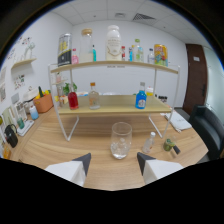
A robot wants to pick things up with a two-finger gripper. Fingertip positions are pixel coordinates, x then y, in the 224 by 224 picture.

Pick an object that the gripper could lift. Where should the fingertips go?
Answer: [[108, 134], [134, 136]]

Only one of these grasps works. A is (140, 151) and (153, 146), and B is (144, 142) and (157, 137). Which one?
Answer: B

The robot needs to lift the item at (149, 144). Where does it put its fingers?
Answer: [[144, 138], [155, 142]]

